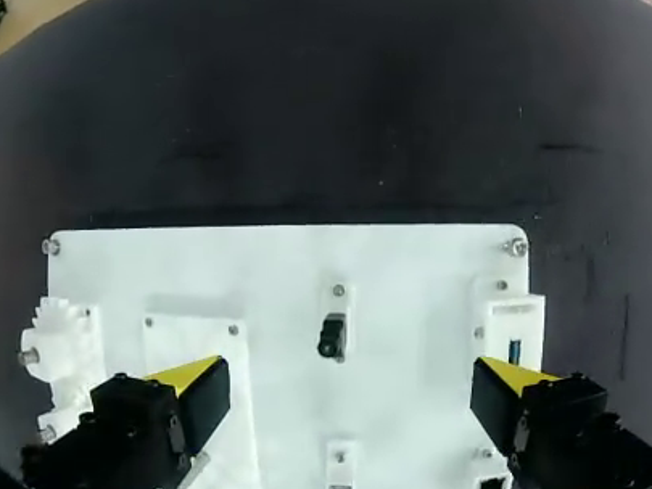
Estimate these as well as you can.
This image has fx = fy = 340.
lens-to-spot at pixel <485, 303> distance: 13cm
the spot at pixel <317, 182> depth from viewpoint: 17cm
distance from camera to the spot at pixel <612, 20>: 15cm
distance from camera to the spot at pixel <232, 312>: 16cm
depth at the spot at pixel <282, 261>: 16cm
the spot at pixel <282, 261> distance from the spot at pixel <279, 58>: 11cm
